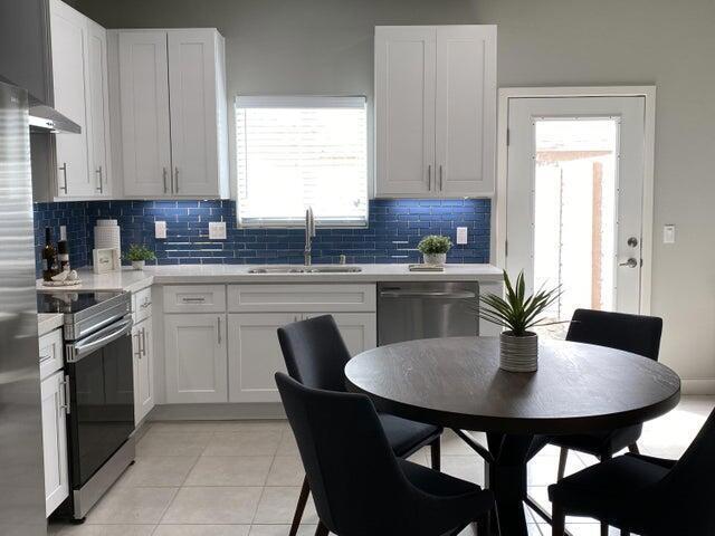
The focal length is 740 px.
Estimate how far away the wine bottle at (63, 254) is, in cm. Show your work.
Edges: (61, 240), (65, 271)
True size ≈ 16.8 cm
Apparent size = √((65 - 61)² + (271 - 240)²) = 31 px
Depth = focal length × true size / apparent size = 740 × 16.8 / 31 = 401.0 cm
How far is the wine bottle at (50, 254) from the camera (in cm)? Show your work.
Edges: (49, 227), (49, 281)
True size ≈ 29.0 cm
Apparent size = 281 - 227 = 54 px
Depth = focal length × true size / apparent size = 740 × 29.0 / 54 = 397.4 cm
